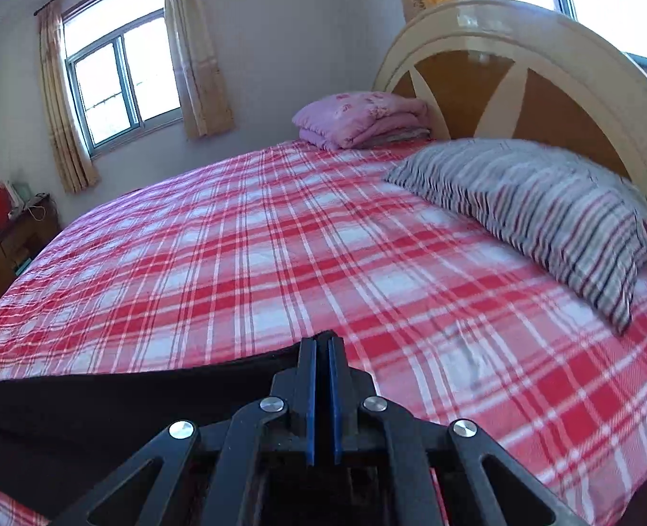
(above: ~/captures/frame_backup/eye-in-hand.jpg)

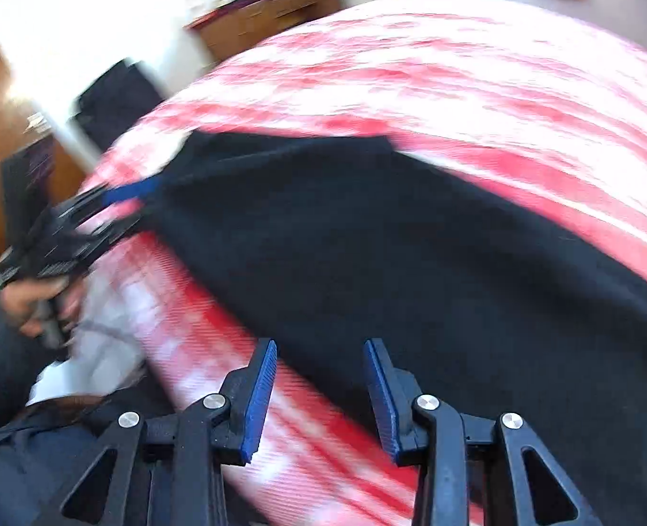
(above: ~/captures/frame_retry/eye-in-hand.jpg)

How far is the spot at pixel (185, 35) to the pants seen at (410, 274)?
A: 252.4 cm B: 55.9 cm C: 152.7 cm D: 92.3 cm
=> A
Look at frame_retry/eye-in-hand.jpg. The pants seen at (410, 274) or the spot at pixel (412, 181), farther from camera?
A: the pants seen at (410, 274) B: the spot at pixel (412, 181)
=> B
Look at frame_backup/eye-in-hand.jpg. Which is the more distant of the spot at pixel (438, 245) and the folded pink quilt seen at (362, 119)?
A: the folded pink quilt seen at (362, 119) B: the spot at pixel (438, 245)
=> A
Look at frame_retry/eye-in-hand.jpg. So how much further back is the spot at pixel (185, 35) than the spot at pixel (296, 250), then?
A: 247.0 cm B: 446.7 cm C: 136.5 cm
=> C
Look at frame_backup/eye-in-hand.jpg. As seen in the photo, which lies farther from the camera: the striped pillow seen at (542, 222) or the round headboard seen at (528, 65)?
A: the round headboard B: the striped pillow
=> A
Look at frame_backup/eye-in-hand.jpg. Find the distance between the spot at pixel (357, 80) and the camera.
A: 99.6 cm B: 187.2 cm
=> B
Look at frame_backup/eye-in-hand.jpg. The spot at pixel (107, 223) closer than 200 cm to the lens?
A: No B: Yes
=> B
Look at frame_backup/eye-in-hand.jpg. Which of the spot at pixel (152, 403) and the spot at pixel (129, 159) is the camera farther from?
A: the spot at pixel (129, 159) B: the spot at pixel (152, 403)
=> A
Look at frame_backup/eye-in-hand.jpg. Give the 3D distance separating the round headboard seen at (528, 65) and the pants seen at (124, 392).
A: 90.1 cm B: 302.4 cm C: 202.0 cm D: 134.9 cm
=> A
